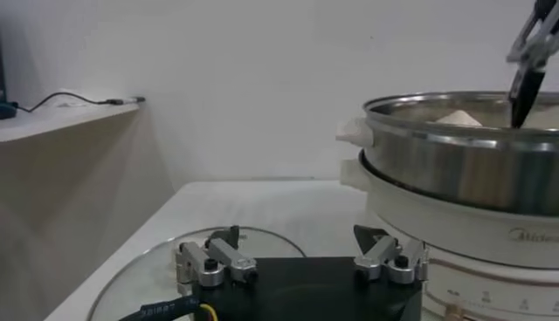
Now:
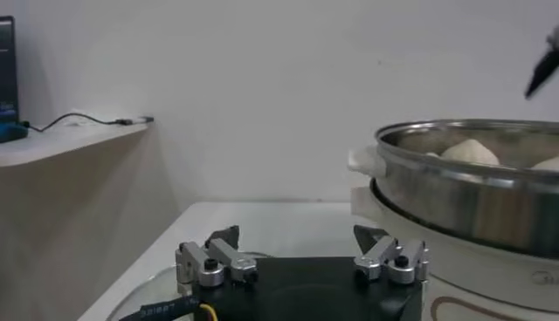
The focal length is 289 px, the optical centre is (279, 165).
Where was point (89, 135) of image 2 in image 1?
[79, 115]
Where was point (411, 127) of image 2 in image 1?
[400, 101]
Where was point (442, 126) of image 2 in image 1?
[430, 99]
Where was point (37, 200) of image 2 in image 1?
[31, 183]
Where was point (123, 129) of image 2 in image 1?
[114, 109]
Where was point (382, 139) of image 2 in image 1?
[370, 110]
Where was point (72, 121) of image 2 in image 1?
[62, 101]
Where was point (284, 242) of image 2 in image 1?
[277, 218]
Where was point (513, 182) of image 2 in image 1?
[496, 143]
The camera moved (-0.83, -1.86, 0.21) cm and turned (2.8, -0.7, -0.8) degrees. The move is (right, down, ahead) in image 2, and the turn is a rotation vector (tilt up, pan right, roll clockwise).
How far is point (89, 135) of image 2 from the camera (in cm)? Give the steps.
Same point in image 1: (79, 115)
Lens distortion: small
With the camera's turn undone = (79, 115) rotated by (-2.8, 0.7, 0.8) degrees = (86, 127)
Parallax in y = 127 - 135 = -8 px, too small to triangulate
Estimated depth ≈ 55.0 cm
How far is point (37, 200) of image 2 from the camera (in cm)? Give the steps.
Same point in image 1: (31, 183)
Lens distortion: small
With the camera's turn undone = (31, 183) rotated by (-2.8, 0.7, 0.8) degrees = (36, 194)
Parallax in y = 194 - 200 = -6 px, too small to triangulate
Estimated depth ≈ 82.2 cm
